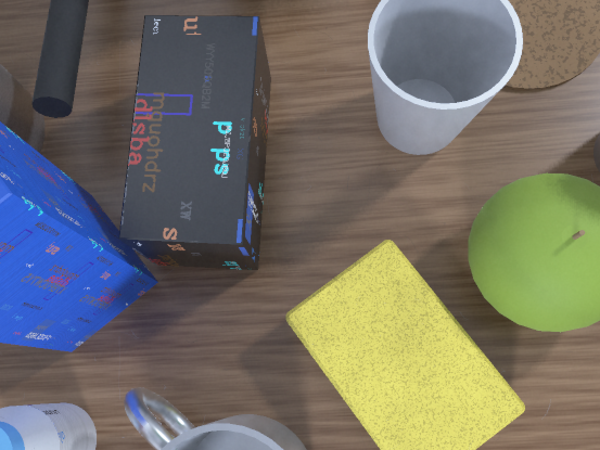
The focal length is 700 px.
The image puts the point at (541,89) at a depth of 44 centimetres.
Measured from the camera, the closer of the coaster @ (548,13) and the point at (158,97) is the point at (158,97).
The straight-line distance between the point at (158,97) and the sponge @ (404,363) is 19 centimetres.
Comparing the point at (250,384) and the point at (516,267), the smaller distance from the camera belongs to the point at (516,267).
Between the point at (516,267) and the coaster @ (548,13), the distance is 19 centimetres.
